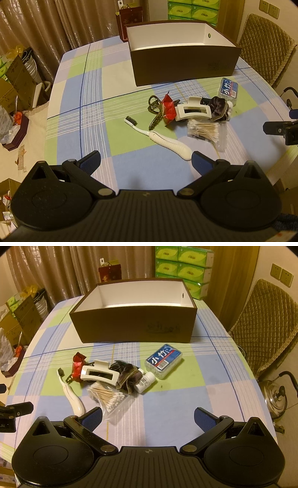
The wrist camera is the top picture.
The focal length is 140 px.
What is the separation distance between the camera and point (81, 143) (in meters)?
0.308

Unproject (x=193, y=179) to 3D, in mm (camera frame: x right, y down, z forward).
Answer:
(92, 119, 242)

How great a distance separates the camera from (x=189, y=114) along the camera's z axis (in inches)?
11.15

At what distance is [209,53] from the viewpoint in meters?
0.328

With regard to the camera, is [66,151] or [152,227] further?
[66,151]

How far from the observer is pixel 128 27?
448 mm

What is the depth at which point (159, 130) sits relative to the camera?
1.028ft

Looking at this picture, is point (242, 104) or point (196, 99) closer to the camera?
point (196, 99)

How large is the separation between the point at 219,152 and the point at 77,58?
0.658m

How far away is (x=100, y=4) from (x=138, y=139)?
1488 mm

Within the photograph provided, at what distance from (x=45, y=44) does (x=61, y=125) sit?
1397mm

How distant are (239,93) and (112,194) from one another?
44.8 cm

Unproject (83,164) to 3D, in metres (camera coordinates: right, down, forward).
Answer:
(-0.052, 0.037, 0.103)

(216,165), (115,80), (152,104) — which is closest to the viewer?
(216,165)

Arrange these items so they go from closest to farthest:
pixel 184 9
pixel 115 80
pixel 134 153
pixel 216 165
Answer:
pixel 216 165 < pixel 134 153 < pixel 115 80 < pixel 184 9

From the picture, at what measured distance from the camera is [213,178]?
70 millimetres

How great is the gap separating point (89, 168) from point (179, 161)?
0.653 ft

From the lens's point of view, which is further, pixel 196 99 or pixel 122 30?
pixel 122 30

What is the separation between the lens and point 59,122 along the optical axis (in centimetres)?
34.9

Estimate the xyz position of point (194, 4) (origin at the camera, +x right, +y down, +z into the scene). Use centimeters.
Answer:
(23.4, -55.8, 47.2)

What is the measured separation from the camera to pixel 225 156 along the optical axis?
26.0 cm

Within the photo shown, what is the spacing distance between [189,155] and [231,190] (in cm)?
22.0

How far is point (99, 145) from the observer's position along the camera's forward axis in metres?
0.302
